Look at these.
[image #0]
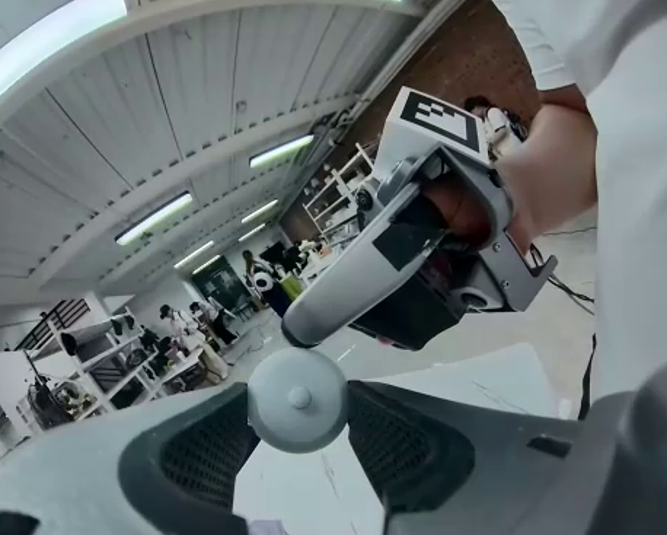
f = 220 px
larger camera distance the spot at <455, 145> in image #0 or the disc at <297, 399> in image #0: the spot at <455, 145> in image #0
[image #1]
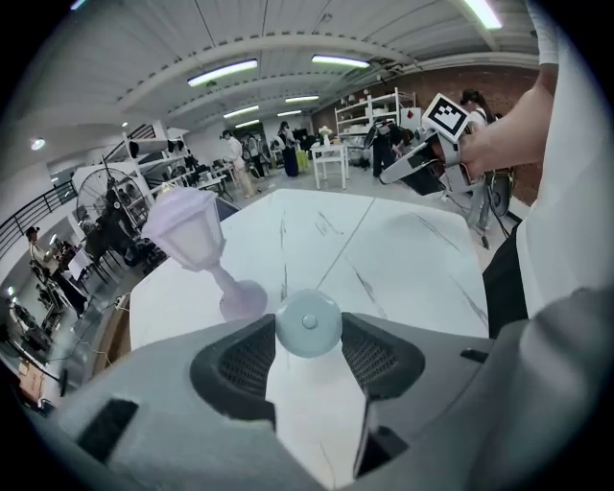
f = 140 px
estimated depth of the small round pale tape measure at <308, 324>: 3.6 inches
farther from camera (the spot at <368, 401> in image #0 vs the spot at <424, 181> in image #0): the spot at <424, 181> in image #0
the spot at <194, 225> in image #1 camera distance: 4.0 inches
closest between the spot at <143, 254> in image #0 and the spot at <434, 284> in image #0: the spot at <434, 284> in image #0
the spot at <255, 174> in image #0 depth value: 169.0 inches
